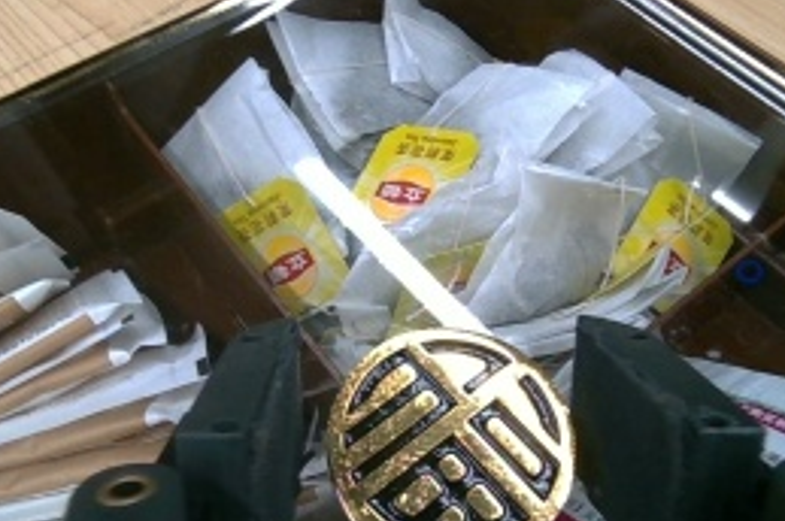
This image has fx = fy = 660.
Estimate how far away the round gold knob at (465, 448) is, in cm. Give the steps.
Actual size ≈ 2.9 cm
Endpoints: (328, 448), (571, 448)
Size in pixels = 571 - 328 = 243 px
Distance = focal length × actual size / size in pixels = 660 × 2.9 / 243 = 7.9 cm
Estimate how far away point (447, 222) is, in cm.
14.0
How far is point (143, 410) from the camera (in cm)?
13.0
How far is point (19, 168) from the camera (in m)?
0.157
